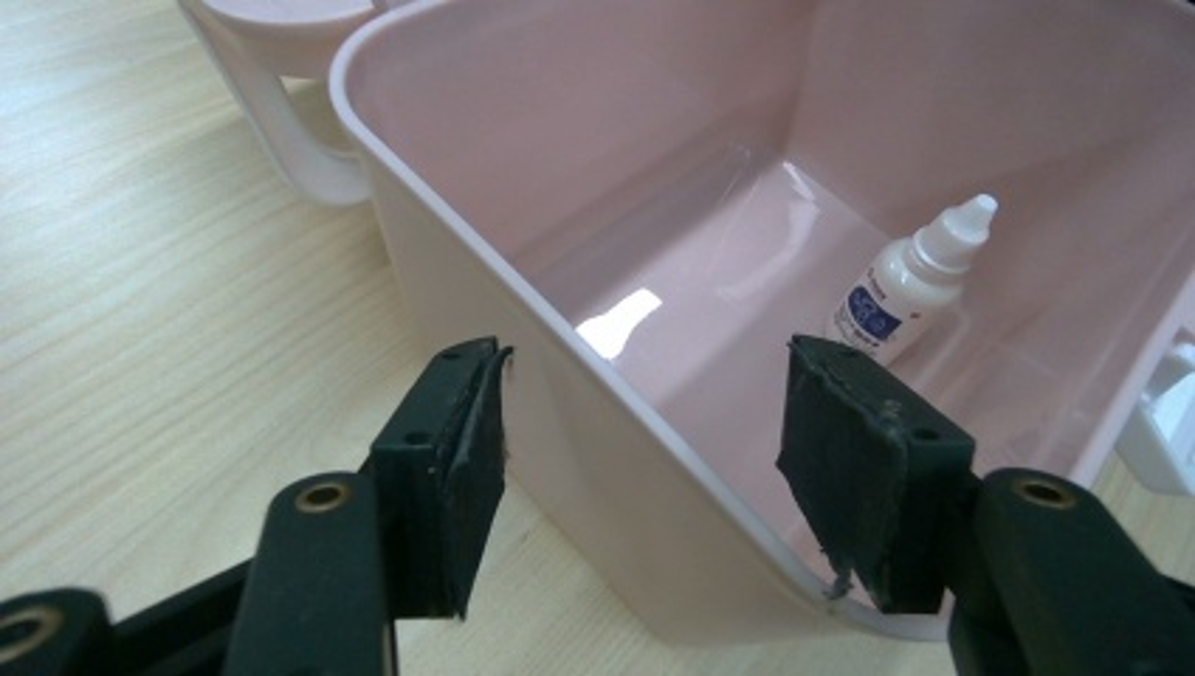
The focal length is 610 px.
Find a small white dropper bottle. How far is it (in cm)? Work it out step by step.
Location: (906, 288)
Endpoints: (889, 247), (949, 306)
Size in pixels = √((949 - 889)² + (306 - 247)²) = 84 px
Actual size ≈ 2.9 cm
Depth = focal length × actual size / size in pixels = 610 × 2.9 / 84 = 21.1 cm
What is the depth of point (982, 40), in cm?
21.9
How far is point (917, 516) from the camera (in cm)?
7.0
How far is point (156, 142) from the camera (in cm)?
26.8
